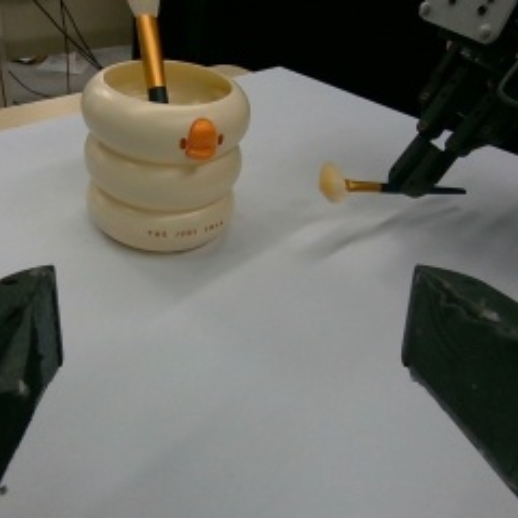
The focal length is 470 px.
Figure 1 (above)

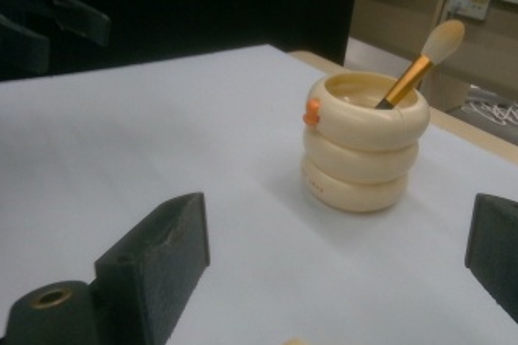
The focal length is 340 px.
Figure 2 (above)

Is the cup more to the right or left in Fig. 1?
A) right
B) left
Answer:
B
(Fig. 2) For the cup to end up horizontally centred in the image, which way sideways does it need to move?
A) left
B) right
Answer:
A
